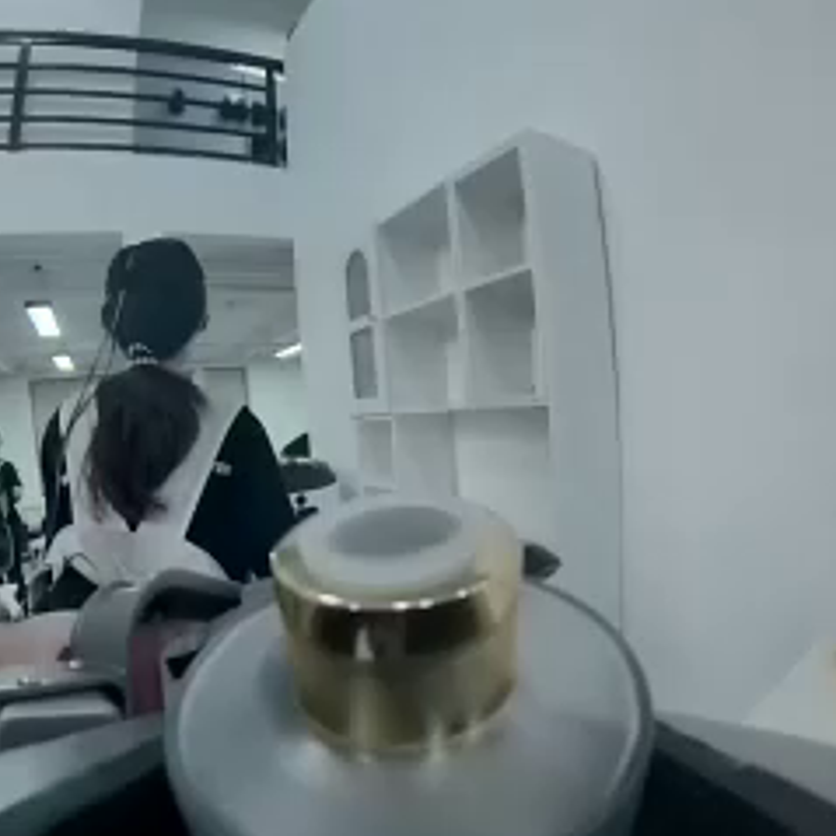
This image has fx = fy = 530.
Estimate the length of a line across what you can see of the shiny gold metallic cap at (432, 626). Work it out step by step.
True size ~ 2.6 cm
Endpoints: (285, 626), (512, 626)
Apparent size = 512 - 285 = 227 px
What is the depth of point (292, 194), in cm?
275.6
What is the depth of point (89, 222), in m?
2.284
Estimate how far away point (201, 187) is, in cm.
255.2
